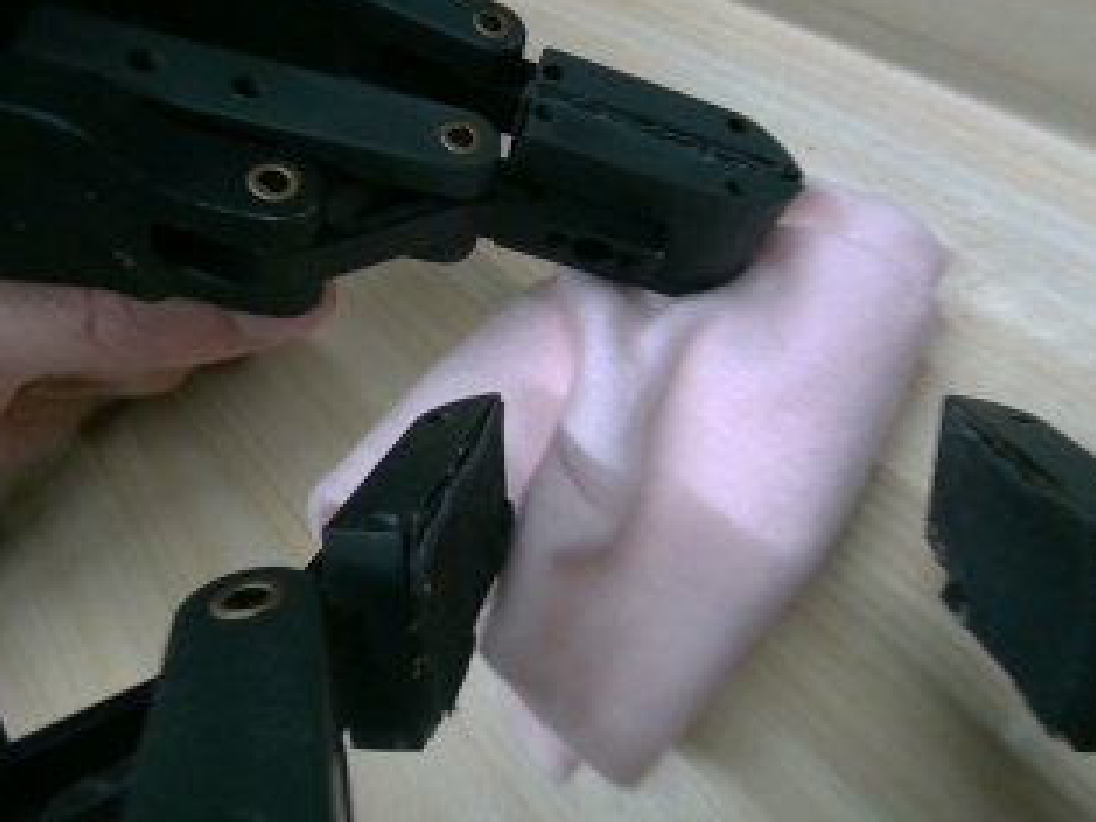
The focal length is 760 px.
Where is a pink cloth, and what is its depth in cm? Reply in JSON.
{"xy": [702, 404], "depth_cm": 9.5}
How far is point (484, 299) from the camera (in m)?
0.159
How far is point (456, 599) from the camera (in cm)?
7.5
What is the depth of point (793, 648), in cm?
11.8
